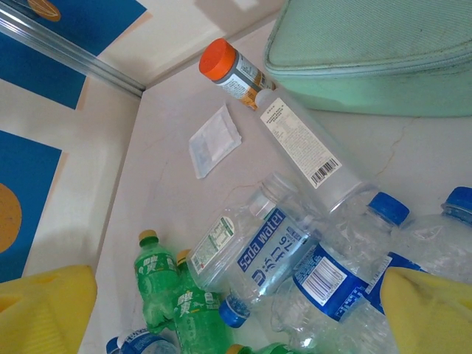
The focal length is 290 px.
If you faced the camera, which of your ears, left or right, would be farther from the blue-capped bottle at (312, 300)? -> Right
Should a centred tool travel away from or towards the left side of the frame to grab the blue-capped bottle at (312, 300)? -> Away from
